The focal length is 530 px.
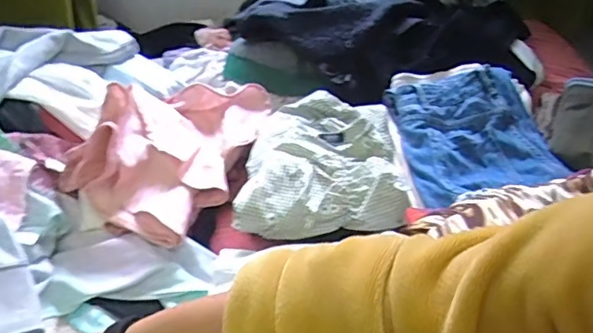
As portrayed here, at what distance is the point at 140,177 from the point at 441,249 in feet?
2.115

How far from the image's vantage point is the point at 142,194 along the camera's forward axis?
2.789 ft

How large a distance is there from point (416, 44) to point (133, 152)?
57.6 centimetres

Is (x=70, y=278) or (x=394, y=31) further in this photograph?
(x=394, y=31)

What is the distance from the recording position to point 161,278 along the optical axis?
2.581ft

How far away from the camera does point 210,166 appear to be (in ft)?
2.933

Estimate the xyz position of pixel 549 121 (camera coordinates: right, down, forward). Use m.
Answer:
(0.443, -0.079, 0.914)

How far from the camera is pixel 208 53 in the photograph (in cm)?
118.5

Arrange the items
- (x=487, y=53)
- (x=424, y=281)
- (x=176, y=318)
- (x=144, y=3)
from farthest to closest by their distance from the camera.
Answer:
(x=144, y=3)
(x=487, y=53)
(x=176, y=318)
(x=424, y=281)

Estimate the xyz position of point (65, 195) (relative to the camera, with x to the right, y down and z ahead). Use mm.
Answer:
(-345, 44, 822)

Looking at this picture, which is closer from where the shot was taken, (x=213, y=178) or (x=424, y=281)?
(x=424, y=281)

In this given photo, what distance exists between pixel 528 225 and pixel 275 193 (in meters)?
0.574

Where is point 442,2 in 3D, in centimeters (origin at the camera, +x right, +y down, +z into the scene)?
(37.2, -41.7, 134.8)

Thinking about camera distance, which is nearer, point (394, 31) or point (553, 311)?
point (553, 311)

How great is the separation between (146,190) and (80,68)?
259mm

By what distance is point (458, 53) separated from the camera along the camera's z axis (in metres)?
1.026

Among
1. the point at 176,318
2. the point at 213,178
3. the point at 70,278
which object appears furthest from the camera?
the point at 213,178

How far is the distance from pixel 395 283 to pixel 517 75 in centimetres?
82.2

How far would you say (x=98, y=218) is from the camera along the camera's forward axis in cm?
82.6

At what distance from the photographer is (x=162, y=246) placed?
797 millimetres

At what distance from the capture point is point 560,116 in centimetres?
91.6

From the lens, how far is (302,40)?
1.022m

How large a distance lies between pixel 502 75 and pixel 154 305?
27.77 inches
